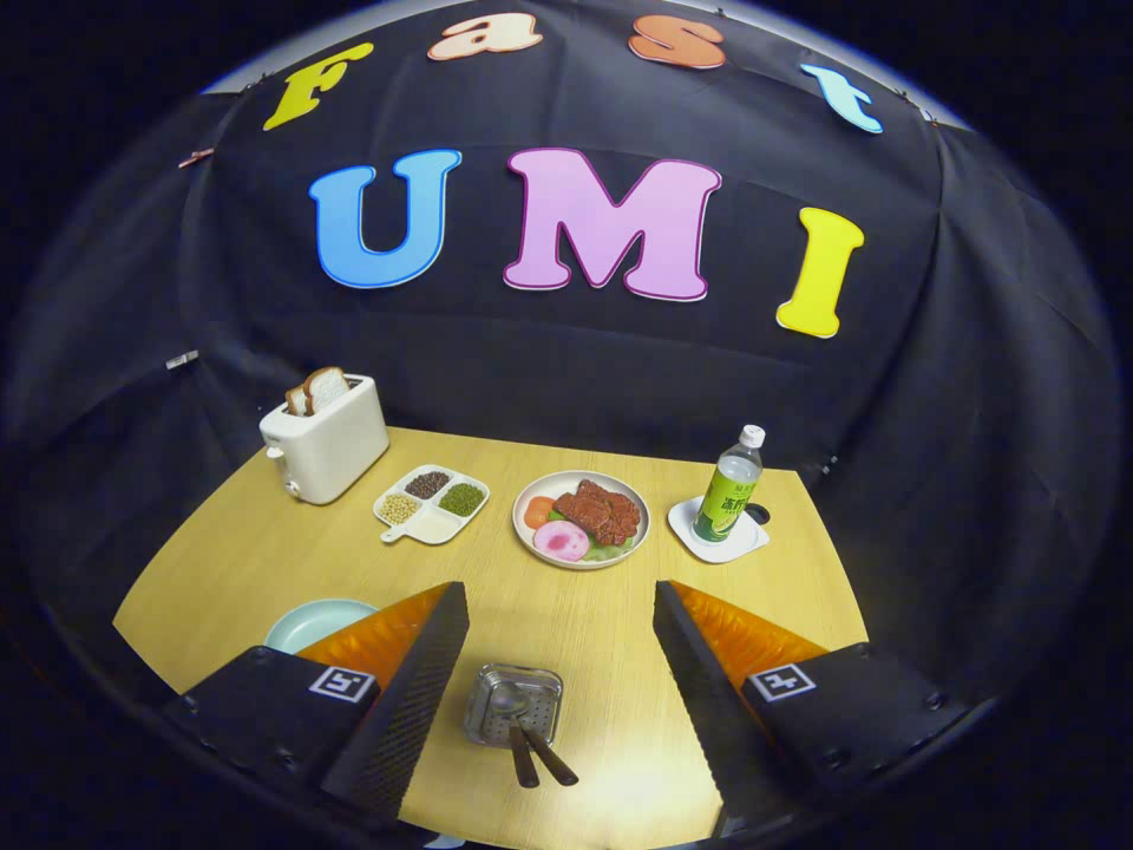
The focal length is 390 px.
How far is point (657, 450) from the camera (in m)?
0.774
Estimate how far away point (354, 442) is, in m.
0.603
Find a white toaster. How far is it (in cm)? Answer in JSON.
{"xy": [329, 444], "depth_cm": 53.7}
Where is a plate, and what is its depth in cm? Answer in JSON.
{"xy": [561, 482], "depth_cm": 63.9}
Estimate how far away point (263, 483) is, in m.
0.588
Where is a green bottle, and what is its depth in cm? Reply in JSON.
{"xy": [739, 468], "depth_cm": 43.3}
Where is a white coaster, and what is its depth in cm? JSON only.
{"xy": [750, 538], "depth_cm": 50.8}
